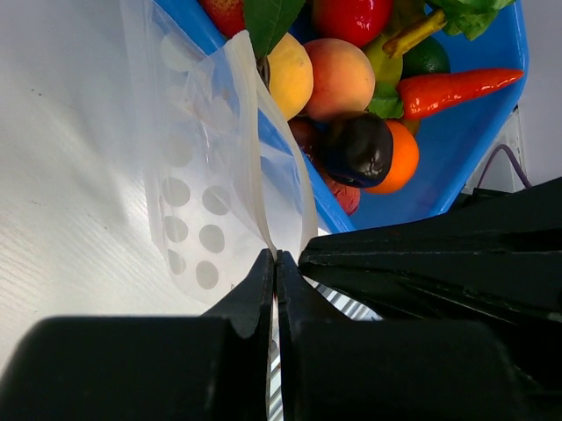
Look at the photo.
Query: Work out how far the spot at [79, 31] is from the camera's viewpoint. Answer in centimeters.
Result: 24.0 cm
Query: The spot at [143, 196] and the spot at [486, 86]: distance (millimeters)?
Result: 355 mm
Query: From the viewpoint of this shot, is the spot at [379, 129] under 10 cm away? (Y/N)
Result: N
